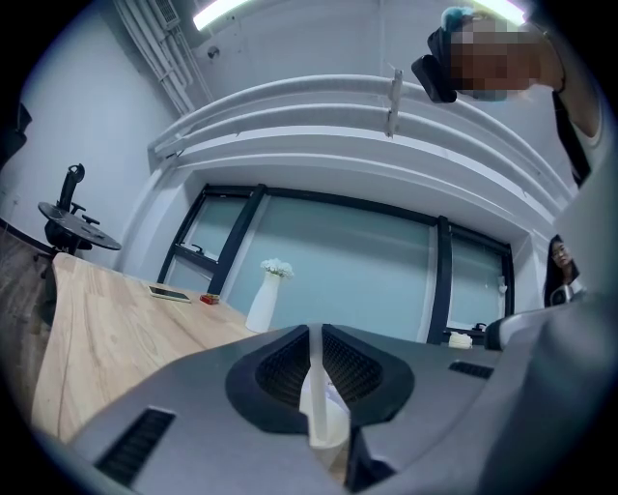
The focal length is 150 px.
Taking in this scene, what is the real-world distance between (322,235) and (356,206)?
1.226ft

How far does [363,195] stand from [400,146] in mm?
444

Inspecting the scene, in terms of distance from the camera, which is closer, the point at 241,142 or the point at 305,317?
the point at 305,317

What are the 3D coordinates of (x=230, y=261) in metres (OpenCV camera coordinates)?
(-0.676, 0.101, 1.120)

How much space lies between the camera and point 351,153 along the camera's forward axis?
937mm

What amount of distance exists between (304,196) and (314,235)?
1.225 ft

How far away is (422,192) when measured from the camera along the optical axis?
81.4 cm

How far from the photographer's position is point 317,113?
0.729 meters

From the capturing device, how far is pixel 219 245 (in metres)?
1.243

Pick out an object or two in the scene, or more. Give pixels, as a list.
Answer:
- thin white drinking straw [312,358]

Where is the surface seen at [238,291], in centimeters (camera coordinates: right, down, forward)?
(-58.4, 33.6, 106.3)

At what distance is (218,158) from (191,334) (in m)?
1.728

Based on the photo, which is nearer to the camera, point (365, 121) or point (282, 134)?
point (365, 121)

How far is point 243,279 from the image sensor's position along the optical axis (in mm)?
1090

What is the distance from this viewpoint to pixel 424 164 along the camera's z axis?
79.5 cm

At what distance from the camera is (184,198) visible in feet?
4.251

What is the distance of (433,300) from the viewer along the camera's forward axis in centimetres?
79.9

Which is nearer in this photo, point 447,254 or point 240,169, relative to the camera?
point 447,254
